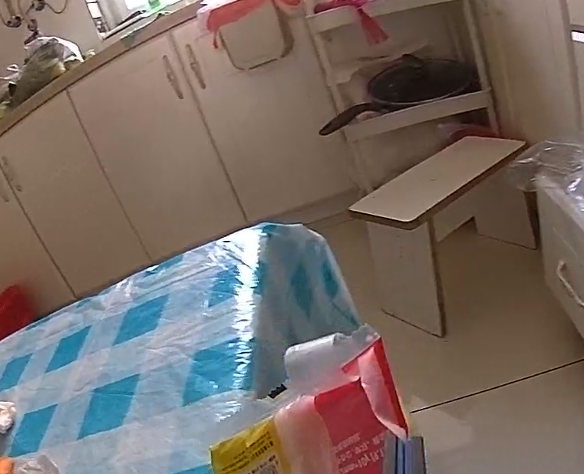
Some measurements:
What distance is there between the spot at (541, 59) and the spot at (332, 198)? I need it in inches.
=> 32.3 in
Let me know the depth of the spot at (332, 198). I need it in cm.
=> 144.0 cm
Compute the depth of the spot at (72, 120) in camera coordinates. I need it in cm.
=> 134.9 cm
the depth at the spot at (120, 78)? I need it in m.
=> 1.294 m
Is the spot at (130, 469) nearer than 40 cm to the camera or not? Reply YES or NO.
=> YES
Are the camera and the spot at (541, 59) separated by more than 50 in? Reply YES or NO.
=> NO
